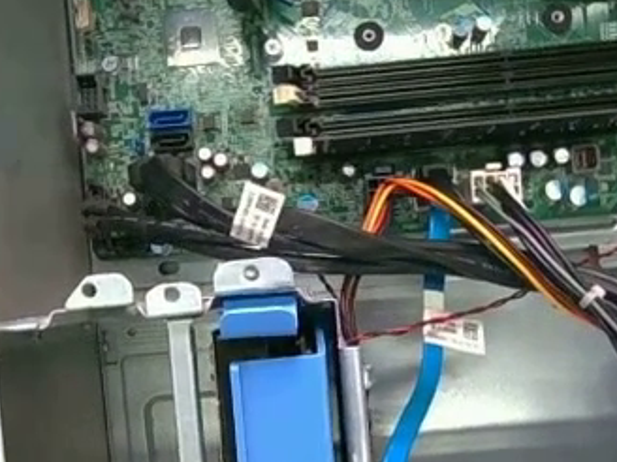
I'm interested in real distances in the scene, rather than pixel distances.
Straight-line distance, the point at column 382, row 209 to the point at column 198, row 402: 12 cm.
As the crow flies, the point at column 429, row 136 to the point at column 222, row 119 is 8 cm.
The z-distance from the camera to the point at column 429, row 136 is 29 cm.
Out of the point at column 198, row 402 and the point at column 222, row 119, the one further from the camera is the point at column 222, row 119.
